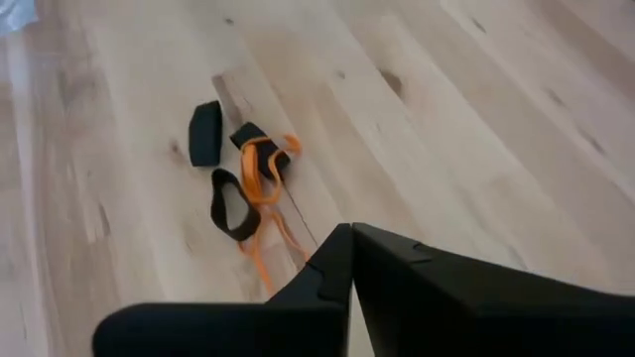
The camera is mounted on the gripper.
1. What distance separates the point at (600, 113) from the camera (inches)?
9.4 inches.
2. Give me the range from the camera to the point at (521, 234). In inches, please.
8.3 inches.
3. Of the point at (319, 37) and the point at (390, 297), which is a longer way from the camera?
The point at (319, 37).
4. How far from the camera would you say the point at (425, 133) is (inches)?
9.7 inches.
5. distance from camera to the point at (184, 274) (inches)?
8.8 inches.
